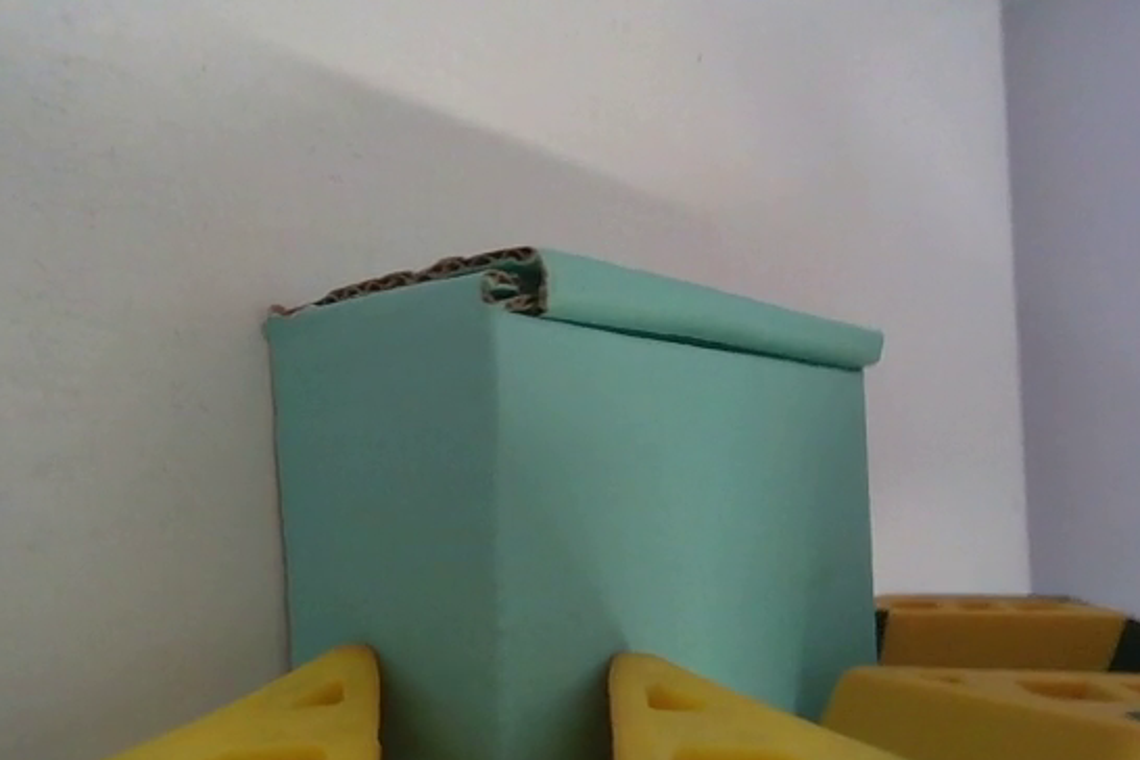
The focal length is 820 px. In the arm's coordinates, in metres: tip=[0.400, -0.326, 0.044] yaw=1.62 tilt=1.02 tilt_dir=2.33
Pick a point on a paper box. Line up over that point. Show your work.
Paper box: at (564, 500)
Where the gripper would land: (354, 668)
Gap right in the picture ≈ -0.006 m, ignoring height (the point only appears right of the landing spot because of the viewpoint)
Gap up in the picture ≈ 0.022 m
Picture right, in the arm's axes = (cos(yaw), sin(yaw)) = (cos(1.62), sin(1.62)) = (-0.049, 0.999)
Picture up, in the arm's axes = (-sin(yaw), cos(yaw)) = (-0.999, -0.049)
Move = gap right × picture right + gap up × picture up = -0.006 × (-0.049, 0.999) + 0.022 × (-0.999, -0.049) = (-0.022, -0.007) m
Goal = tip + move = (0.400, -0.326) + (-0.022, -0.007) = (0.378, -0.333) m
Distance to move = √((-0.022)² + (-0.007)²) = 0.023 m
Lined up before the move (within 0.02 m)? 0.023 ≥ 0.02, so no
